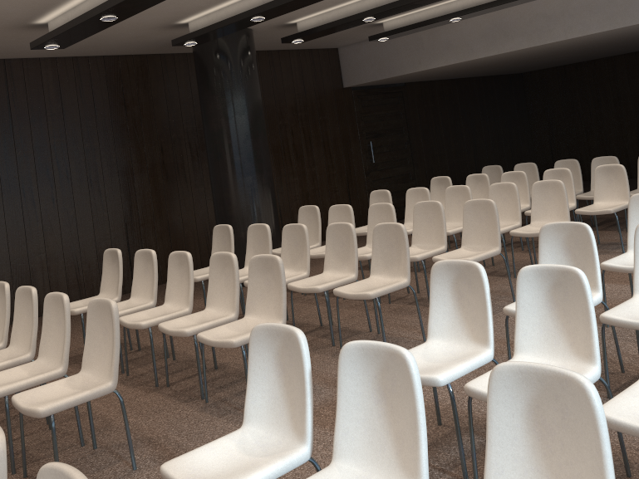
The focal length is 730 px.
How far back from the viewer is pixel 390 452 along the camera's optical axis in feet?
8.80

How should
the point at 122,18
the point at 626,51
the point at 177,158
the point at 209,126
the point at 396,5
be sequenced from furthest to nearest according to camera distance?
1. the point at 626,51
2. the point at 177,158
3. the point at 209,126
4. the point at 396,5
5. the point at 122,18

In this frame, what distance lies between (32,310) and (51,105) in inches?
178

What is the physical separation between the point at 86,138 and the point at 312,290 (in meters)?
4.73

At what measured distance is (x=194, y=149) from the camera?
10.4m

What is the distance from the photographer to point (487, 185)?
9479 millimetres

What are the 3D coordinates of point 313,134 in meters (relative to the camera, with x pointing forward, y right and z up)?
(11.83, -0.09, 1.71)

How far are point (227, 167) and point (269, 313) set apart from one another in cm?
404

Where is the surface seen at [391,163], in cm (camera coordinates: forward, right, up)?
(1310, 130, 135)

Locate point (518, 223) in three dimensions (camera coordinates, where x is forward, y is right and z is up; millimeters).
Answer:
(7730, 2084, 172)

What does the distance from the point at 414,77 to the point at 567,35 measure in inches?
140

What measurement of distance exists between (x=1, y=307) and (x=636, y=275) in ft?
15.0

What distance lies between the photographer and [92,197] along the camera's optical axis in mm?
9419

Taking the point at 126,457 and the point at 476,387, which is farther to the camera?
the point at 126,457

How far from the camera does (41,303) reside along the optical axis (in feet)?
29.7

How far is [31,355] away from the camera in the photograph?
5.14 m

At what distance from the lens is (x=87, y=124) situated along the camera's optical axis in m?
9.32

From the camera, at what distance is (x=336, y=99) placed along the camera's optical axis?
12153 millimetres

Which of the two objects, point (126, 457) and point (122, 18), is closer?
point (126, 457)

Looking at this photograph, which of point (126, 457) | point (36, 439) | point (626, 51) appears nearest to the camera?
point (126, 457)

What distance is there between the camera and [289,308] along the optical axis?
7577mm

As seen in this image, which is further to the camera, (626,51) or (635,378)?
(626,51)

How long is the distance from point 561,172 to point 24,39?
629 centimetres
